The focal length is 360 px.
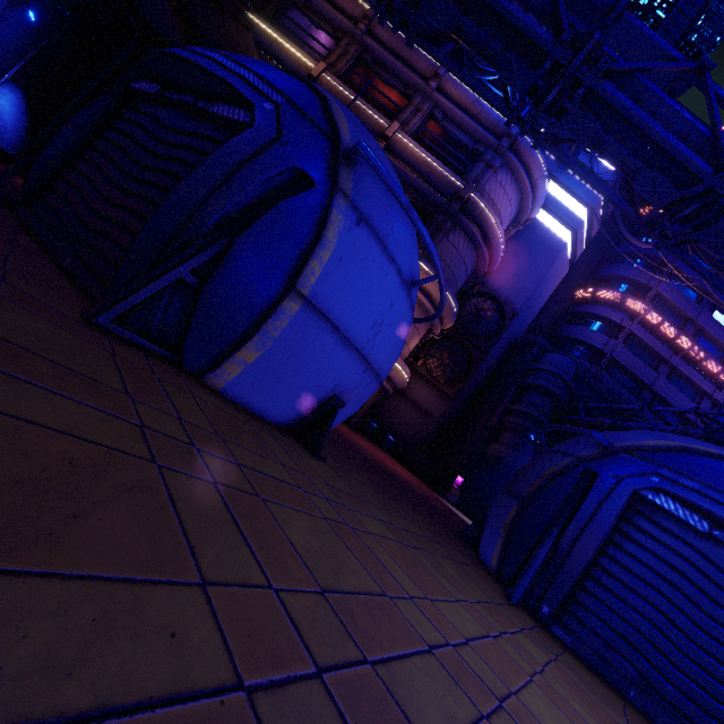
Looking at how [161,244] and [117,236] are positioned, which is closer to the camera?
[161,244]

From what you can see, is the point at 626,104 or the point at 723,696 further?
the point at 626,104

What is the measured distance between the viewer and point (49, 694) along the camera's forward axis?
0.86 metres

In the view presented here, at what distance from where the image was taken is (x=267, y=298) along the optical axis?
4.65 metres

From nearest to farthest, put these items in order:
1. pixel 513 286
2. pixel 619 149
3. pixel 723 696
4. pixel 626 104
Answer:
1. pixel 723 696
2. pixel 626 104
3. pixel 619 149
4. pixel 513 286

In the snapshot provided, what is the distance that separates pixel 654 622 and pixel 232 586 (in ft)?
25.9

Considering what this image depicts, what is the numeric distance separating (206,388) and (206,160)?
2.80m

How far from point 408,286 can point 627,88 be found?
8229 mm

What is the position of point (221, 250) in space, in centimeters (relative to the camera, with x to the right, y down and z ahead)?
(-168, -133, 433)

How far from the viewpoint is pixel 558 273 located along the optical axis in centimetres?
3042

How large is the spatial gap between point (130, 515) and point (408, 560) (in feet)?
11.2

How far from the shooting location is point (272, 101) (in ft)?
16.1

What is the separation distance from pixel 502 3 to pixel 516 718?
12.9 meters

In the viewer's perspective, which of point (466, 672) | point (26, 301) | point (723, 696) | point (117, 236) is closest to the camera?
point (466, 672)

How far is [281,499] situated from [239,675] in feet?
5.93

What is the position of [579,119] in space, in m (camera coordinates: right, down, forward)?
(5.86, -6.53, 9.74)

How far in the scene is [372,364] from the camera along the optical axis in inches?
243

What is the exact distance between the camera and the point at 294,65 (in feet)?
61.7

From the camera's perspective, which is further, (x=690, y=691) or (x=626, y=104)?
(x=626, y=104)

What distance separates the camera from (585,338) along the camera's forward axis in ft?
107

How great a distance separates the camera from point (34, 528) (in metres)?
1.22

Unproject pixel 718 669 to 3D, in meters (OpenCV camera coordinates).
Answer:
(5.62, 4.84, 5.70)

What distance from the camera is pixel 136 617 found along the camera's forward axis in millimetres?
1189
